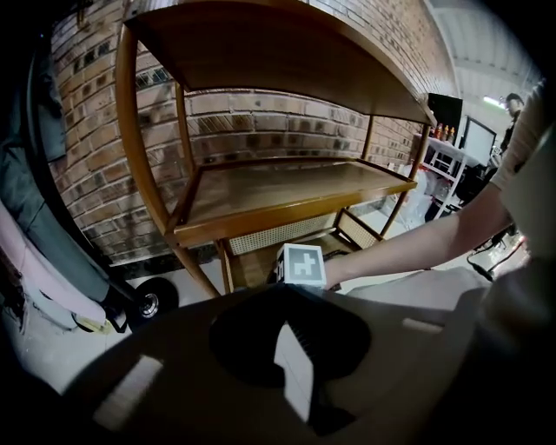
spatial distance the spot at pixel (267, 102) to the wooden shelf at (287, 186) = 32.7 cm.
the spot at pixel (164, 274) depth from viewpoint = 52.1 cm.
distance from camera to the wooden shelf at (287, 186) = 25.4 cm.
